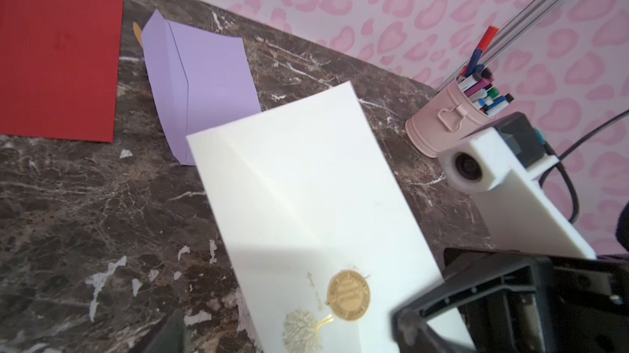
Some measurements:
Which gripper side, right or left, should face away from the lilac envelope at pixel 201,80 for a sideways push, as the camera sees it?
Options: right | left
right
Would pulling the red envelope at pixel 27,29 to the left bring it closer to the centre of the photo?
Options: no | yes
no
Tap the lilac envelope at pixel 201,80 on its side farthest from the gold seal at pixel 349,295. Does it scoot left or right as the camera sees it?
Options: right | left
right
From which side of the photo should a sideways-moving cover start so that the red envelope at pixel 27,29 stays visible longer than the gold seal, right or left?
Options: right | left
right
